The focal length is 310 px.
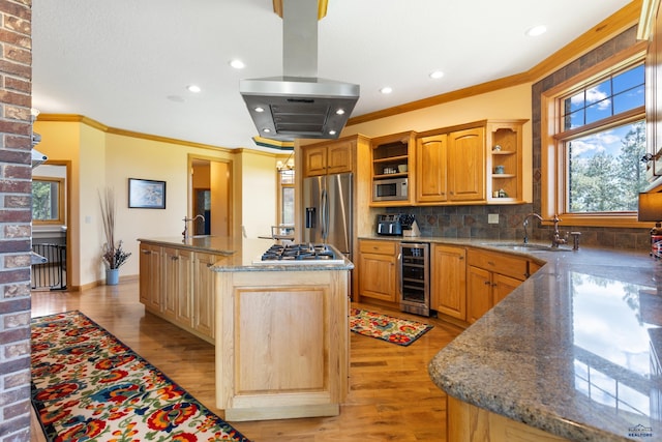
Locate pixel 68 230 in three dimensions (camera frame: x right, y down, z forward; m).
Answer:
(-3.93, 0.14, 4.68)

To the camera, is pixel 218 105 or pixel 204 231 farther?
pixel 204 231

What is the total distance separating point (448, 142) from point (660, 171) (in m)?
2.44

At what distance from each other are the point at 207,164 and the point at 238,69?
19.1 feet

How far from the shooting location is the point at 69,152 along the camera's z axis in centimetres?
462

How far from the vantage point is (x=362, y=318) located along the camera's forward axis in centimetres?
340

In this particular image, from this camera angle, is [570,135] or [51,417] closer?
[51,417]

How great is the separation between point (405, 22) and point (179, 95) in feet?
9.59

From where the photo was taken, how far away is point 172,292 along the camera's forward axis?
10.1 feet

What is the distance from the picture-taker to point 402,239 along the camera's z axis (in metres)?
3.60

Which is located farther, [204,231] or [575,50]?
[204,231]

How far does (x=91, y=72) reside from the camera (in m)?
3.29

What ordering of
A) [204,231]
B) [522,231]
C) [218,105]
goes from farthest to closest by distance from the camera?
1. [204,231]
2. [218,105]
3. [522,231]

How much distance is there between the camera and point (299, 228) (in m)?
4.67

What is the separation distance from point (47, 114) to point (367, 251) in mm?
4974

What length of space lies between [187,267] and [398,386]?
205 cm

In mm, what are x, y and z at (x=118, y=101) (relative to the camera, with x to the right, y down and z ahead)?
(-2806, -1570, 4113)

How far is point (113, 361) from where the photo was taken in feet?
7.87

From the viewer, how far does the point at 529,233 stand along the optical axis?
3.27 meters

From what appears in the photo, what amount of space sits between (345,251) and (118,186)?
4178 millimetres

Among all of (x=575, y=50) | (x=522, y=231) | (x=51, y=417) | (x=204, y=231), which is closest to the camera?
(x=51, y=417)

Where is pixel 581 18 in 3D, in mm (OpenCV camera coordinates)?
(1936, -1564, 2404)

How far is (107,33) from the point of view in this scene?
8.51 ft
